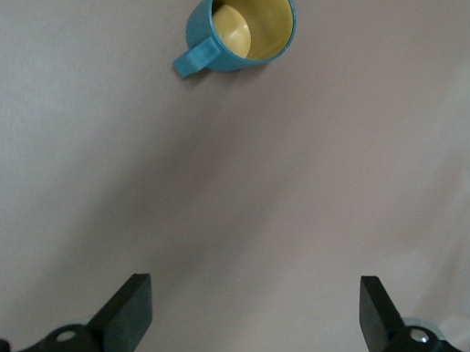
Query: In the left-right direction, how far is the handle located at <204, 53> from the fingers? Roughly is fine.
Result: 5 centimetres to the left
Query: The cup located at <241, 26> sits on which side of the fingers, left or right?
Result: left
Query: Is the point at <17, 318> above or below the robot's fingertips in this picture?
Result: below
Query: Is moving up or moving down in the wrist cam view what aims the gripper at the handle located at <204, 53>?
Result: up
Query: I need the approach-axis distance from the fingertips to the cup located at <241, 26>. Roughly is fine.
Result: 24 centimetres
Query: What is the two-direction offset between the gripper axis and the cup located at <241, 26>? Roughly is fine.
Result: 3 centimetres to the left / 18 centimetres up
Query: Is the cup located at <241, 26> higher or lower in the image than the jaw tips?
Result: higher
